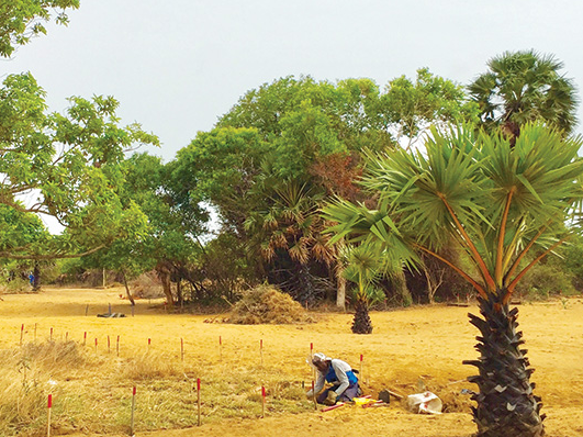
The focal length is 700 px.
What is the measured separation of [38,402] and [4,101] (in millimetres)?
3840

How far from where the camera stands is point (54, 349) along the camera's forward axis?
1230cm

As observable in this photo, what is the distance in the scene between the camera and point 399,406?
10393 mm

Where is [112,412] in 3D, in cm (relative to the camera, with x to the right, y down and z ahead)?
(-233, 254, 889)

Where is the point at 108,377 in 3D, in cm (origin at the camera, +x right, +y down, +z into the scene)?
(-307, 266, 1138)

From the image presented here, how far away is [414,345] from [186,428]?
927cm

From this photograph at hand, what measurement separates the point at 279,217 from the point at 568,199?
18.1m

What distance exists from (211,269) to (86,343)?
13.1 m

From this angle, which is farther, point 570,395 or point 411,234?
point 570,395

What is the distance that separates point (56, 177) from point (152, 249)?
17.6 meters

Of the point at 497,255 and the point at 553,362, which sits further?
the point at 553,362

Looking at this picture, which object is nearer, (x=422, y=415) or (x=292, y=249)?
(x=422, y=415)

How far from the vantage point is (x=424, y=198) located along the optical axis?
7402mm

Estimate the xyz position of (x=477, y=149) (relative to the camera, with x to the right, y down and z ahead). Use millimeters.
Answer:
(1953, -736, 7803)

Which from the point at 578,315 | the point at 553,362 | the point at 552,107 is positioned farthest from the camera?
the point at 552,107

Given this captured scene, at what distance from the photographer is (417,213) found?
7.72 metres

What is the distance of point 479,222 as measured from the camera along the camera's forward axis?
8051mm

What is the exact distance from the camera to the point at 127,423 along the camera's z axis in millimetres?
8369

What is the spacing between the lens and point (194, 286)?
1127 inches

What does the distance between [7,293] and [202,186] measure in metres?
21.3

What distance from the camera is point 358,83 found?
93.2 ft

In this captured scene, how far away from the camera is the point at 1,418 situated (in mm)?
8026

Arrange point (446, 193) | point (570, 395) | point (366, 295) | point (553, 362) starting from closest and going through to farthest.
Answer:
1. point (446, 193)
2. point (570, 395)
3. point (553, 362)
4. point (366, 295)
